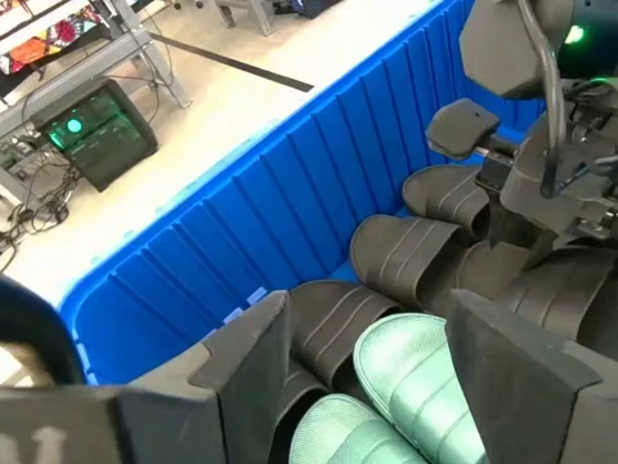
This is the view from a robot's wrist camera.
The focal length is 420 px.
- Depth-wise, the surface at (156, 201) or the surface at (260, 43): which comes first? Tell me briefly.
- It's the surface at (156, 201).
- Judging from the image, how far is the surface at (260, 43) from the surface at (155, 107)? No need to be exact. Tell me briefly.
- The distance is about 0.9 m.
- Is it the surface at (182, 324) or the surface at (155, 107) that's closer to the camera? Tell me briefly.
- That would be the surface at (182, 324).
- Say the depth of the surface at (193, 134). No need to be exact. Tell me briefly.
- Somewhere near 2.6 m.
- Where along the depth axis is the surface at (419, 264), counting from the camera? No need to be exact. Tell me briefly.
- Looks like 0.4 m.
